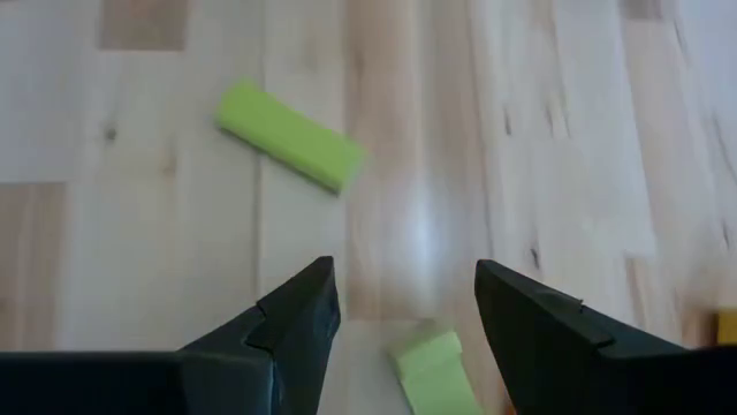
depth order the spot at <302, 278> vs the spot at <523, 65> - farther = spot at <523, 65>
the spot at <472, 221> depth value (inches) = 7.9
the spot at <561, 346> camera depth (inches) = 2.6
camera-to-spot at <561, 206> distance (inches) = 8.2
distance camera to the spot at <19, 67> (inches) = 7.6
